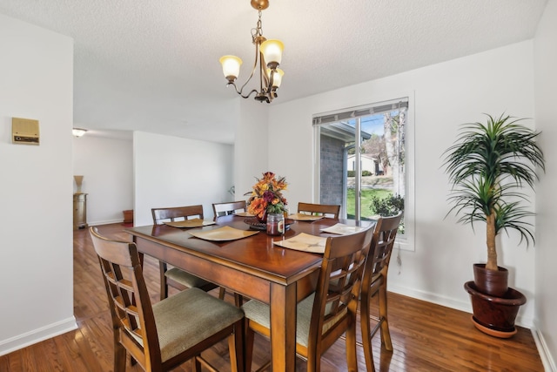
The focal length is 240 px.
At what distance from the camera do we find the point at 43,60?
182cm

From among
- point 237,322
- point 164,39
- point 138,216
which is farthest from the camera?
point 138,216

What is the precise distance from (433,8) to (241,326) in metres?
2.34

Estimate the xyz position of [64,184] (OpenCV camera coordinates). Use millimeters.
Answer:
(-1721, -14, 1911)

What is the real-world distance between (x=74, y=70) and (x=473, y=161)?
4.09 m

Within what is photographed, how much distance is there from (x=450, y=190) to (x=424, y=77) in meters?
1.17

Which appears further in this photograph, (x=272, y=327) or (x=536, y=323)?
(x=536, y=323)

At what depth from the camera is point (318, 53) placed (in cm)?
220

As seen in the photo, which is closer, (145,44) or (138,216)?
(145,44)

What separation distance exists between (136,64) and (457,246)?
3.62 meters

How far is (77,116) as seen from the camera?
14.1 feet

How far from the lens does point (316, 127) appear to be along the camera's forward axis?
327 cm

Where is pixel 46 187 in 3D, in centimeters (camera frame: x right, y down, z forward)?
(-178, 1, 182)

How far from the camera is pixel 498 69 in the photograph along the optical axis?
81.9 inches

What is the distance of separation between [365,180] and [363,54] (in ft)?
4.56

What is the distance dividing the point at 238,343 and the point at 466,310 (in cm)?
219

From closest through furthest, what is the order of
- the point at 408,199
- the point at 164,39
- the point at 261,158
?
the point at 164,39, the point at 408,199, the point at 261,158

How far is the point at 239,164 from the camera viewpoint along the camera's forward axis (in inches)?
133

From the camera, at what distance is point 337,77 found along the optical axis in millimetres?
2707

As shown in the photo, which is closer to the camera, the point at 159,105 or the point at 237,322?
the point at 237,322

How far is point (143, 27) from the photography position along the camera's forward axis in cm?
183

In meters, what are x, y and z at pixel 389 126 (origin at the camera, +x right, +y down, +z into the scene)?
(1.26, -0.67, 2.70)

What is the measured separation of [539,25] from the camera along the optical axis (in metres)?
1.77
